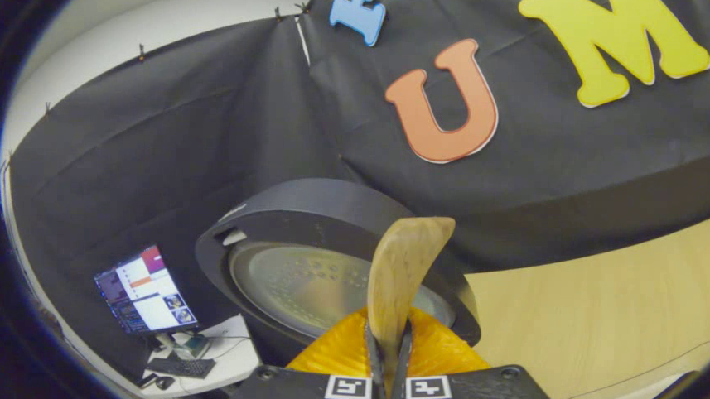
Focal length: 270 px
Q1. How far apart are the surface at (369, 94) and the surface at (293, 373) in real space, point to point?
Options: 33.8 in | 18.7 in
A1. 33.8 in

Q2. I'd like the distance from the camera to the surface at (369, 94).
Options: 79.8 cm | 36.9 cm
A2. 79.8 cm

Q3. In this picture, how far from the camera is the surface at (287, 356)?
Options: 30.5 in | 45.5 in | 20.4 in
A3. 30.5 in

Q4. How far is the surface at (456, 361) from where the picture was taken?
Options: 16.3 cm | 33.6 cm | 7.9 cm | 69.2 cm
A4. 7.9 cm

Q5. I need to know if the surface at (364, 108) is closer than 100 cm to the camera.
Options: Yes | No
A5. Yes

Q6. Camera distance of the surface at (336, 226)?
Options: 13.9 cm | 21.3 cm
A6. 13.9 cm

